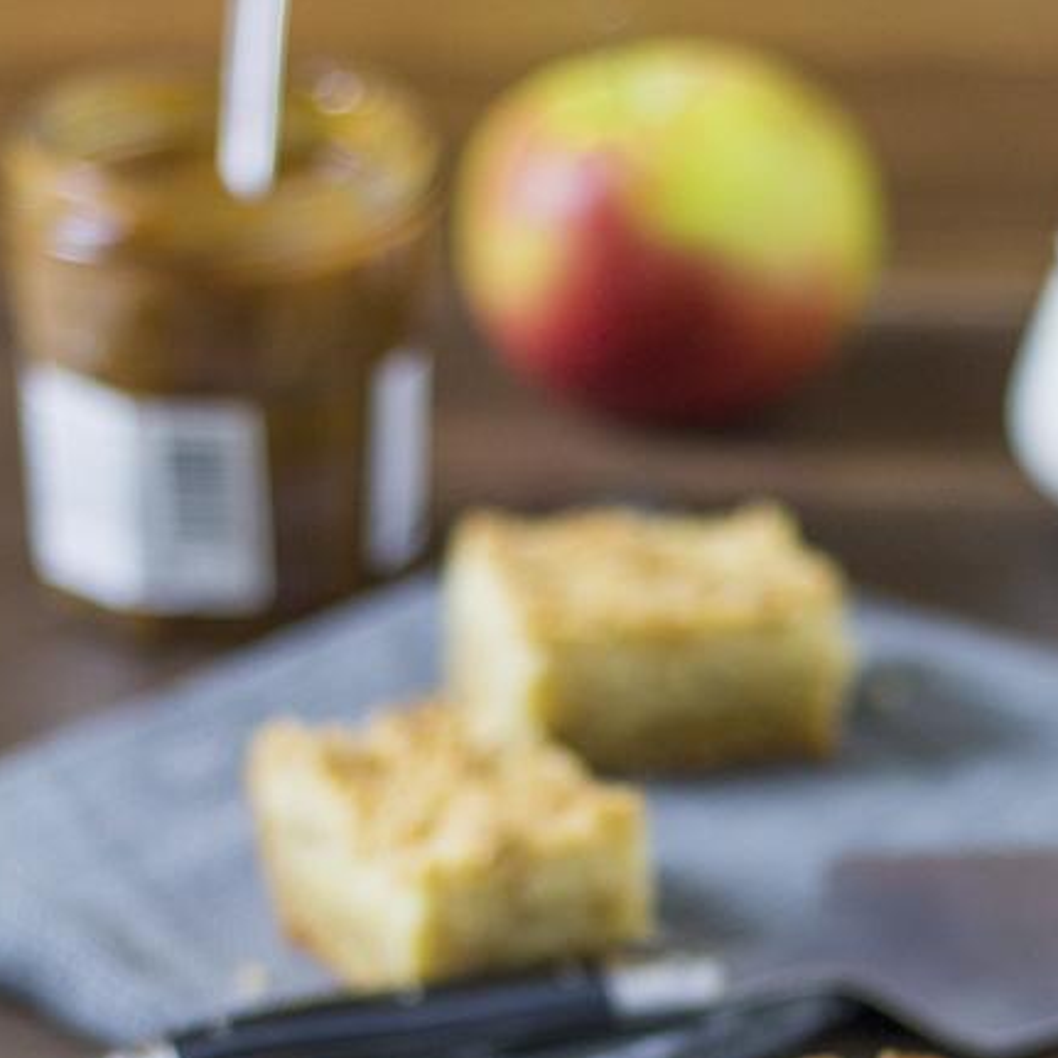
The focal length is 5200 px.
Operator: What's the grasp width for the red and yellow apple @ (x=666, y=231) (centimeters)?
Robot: Approx. 7.4cm.
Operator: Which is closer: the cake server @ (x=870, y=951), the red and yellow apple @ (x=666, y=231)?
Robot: The cake server.
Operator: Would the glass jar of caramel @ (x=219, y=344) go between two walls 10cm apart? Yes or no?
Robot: Yes.
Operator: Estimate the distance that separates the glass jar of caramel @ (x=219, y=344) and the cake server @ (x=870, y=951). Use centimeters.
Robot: Approx. 17.4cm.
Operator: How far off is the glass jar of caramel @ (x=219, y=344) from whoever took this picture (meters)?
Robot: Approx. 0.907m.
